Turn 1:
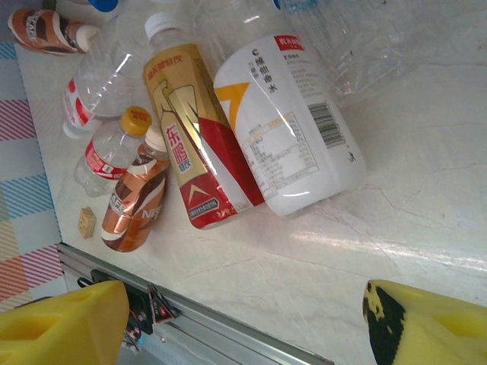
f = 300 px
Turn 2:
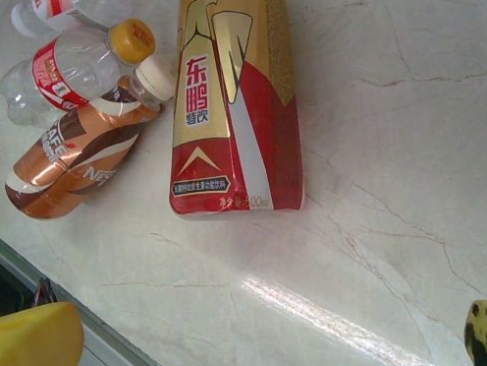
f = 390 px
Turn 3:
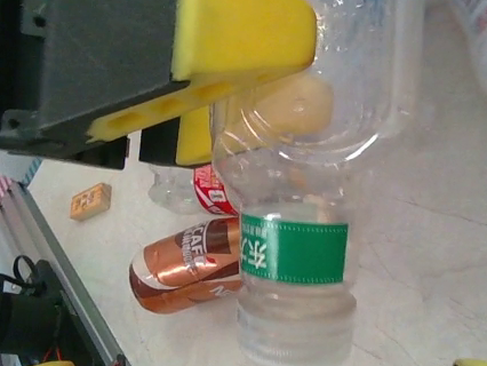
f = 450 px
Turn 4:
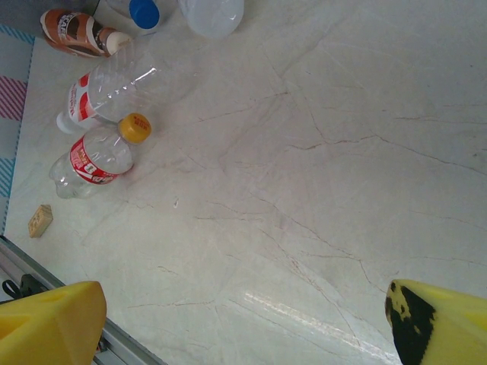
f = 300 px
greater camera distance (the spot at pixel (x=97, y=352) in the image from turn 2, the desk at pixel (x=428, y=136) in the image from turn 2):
spot at pixel (x=97, y=352) in the image from turn 2
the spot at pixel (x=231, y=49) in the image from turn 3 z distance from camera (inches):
4.1
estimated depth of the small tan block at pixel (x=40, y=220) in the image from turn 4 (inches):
19.1
